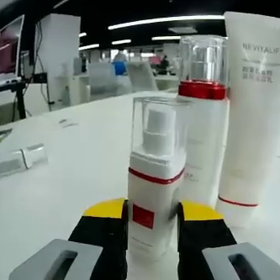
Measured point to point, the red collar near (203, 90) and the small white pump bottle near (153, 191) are seventy-seven millimetres apart.
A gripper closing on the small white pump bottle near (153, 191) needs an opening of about twenty-nine millimetres.
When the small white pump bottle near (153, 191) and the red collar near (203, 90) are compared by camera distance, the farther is the red collar.
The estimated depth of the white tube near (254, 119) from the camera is one hundred nine millimetres.
